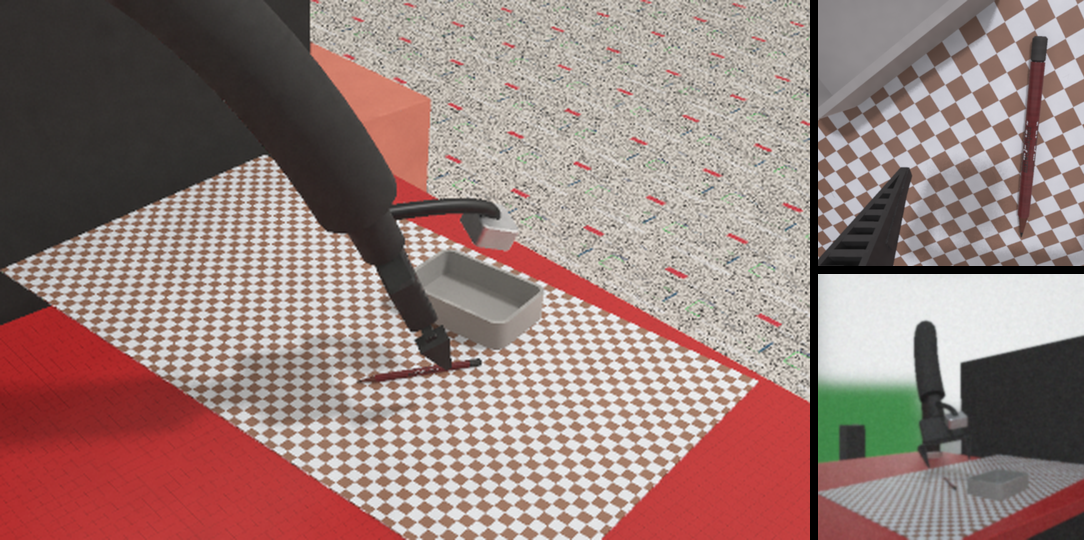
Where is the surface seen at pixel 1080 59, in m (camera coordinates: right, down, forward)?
(0.067, -0.038, 0.121)

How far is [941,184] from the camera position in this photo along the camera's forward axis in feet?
0.556

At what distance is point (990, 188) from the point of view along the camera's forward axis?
160mm

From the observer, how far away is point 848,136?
0.177 meters

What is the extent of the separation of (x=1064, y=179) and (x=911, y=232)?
116 millimetres

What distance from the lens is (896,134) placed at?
0.167 metres

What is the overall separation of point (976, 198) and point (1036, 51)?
9.9 cm

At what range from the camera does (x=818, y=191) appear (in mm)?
201

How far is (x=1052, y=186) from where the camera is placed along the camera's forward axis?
147 mm

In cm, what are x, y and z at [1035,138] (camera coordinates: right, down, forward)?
(4.8, 0.3, 13.4)

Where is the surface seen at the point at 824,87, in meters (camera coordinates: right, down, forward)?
(-0.075, -0.028, 0.165)

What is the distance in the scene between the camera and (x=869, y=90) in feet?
0.480

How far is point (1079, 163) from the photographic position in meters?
0.138

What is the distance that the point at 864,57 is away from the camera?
15.3cm
